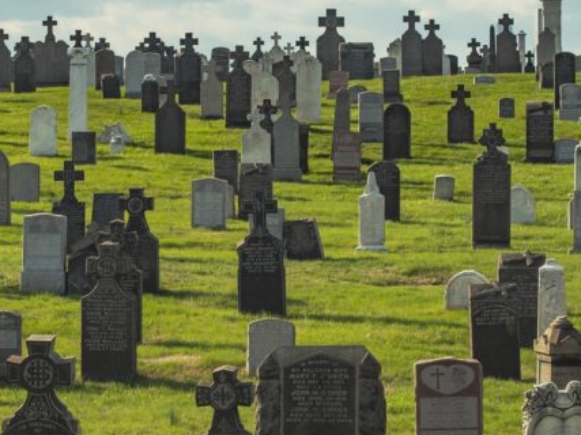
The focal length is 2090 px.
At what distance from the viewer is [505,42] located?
6146 centimetres

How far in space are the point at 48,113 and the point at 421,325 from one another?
20.0 meters

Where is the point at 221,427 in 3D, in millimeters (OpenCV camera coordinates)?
(-518, 1563, 15603)

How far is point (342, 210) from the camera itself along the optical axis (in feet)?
118

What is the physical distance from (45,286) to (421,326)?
18.0 ft

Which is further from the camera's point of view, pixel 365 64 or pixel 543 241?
pixel 365 64

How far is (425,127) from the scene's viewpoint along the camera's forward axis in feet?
156

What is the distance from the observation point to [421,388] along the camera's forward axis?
57.1 ft

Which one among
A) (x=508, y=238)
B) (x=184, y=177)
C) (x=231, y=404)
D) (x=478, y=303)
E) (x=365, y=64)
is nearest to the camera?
(x=231, y=404)

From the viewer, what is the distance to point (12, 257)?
3039 centimetres

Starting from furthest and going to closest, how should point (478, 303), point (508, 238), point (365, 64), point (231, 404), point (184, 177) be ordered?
point (365, 64) > point (184, 177) > point (508, 238) > point (478, 303) > point (231, 404)

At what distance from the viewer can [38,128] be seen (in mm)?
43178

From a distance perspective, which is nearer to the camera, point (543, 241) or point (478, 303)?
point (478, 303)

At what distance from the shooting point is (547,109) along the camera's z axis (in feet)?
139

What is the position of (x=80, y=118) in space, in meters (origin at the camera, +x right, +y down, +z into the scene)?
(-4.72, -2.22, 46.89)

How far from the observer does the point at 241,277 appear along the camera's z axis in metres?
26.0

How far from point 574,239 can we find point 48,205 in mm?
9585

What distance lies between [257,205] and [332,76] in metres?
28.9

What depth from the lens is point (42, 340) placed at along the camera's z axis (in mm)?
15504

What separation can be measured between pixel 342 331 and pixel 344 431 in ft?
22.6

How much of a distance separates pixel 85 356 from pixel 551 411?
20.5ft

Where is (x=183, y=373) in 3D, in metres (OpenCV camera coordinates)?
(-1.14, 1.65, 22.18)

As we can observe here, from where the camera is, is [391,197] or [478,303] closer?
[478,303]
